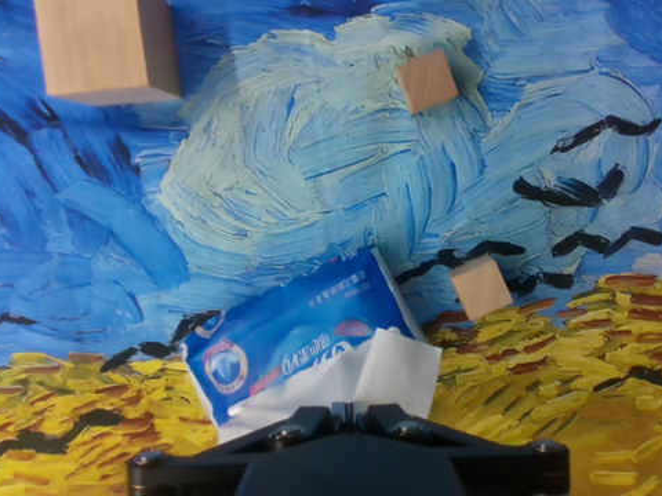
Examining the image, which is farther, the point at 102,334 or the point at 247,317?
the point at 102,334

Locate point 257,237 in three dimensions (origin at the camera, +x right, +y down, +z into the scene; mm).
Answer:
(-50, -7, 421)

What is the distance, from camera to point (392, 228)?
415 mm

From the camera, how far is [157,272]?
428 millimetres

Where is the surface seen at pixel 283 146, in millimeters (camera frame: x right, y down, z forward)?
(-31, -67, 413)

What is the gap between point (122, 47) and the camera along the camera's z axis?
356 millimetres

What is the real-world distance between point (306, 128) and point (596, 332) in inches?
9.36

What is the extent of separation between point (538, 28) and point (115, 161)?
0.946 ft

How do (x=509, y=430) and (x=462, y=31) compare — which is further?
(x=509, y=430)

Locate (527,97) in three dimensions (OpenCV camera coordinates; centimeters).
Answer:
(12.7, -9.8, 39.8)

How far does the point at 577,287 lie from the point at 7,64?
40.2cm

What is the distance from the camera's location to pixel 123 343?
43.6cm

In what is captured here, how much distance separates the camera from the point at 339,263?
39.0 centimetres

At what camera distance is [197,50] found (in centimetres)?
40.7

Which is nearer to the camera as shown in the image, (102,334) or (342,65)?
(342,65)

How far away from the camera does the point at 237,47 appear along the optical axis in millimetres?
405

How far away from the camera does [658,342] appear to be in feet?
1.355

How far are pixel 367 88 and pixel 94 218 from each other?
201mm

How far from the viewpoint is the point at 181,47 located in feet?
1.339

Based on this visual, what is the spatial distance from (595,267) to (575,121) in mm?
97
